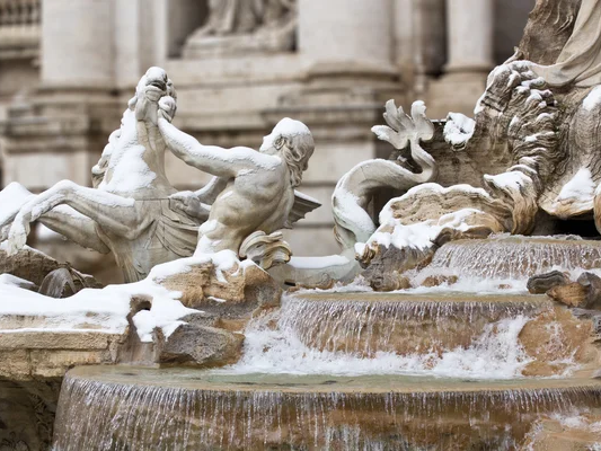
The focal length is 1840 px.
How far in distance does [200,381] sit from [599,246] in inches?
132

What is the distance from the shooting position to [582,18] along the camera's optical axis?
46.5 feet

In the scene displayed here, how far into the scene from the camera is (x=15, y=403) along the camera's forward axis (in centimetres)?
1204

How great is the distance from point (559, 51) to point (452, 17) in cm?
653

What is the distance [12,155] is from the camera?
22.5 m

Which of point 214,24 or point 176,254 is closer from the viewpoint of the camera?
point 176,254

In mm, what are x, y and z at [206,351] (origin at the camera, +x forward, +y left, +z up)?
(11394, 579, -778)

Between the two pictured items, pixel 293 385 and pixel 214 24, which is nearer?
pixel 293 385

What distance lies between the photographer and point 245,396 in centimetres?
1005

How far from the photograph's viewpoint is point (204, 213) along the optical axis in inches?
526

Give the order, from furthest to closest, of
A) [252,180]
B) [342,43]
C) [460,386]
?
[342,43], [252,180], [460,386]

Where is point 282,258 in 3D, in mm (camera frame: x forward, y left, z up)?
(12984, 127, -234)

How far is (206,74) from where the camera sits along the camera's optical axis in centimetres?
2199

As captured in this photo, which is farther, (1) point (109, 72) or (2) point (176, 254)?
(1) point (109, 72)

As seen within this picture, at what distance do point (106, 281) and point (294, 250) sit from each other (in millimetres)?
2505

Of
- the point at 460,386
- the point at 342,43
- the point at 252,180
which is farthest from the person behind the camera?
the point at 342,43

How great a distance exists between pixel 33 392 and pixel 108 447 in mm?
1483

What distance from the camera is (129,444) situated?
1042 centimetres

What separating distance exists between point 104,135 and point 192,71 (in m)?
1.35

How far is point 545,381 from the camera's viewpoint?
1039 centimetres

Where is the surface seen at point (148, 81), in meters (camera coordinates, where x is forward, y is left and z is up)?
(13.52, 1.12, 1.06)

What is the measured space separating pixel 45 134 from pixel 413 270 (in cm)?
1008

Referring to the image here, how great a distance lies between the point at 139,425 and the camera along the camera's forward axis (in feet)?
33.9
